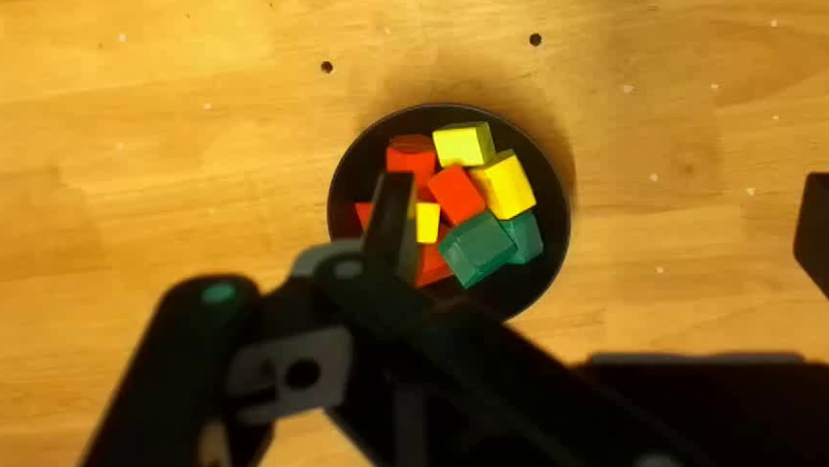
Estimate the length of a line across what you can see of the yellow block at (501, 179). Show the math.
True size ≈ 4.2 cm
Edge pixels: (492, 162), (519, 212)
Apparent size = sqrt((519 - 492)^2 + (212 - 162)^2) = 57 px
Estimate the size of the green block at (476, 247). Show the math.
True size ≈ 4.7 cm
Edge pixels: (449, 265), (503, 230)
Apparent size = sqrt((503 - 449)^2 + (265 - 230)^2) = 64 px
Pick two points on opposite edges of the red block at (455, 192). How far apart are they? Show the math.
True size ≈ 4.1 cm
Edge pixels: (443, 170), (470, 218)
Apparent size = sqrt((470 - 443)^2 + (218 - 170)^2) = 55 px
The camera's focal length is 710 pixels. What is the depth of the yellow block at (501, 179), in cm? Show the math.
Distance = focal length * true size / apparent size = 710 * 4.2 / 57 = 52.3 cm
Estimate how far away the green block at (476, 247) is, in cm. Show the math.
Distance = focal length * true size / apparent size = 710 * 4.7 / 64 = 52.1 cm
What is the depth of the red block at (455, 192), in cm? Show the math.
Distance = focal length * true size / apparent size = 710 * 4.1 / 55 = 52.9 cm
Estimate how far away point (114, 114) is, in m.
0.57
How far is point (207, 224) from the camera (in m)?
0.59
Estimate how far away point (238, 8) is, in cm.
53.6
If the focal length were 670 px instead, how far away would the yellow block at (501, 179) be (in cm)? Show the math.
Distance = focal length * true size / apparent size = 670 * 4.2 / 57 = 49.4 cm
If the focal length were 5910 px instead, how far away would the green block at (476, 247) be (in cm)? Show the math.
Distance = focal length * true size / apparent size = 5910 * 4.7 / 64 = 434.0 cm
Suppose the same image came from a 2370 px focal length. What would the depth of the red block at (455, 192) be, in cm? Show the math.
Distance = focal length * true size / apparent size = 2370 * 4.1 / 55 = 176.7 cm
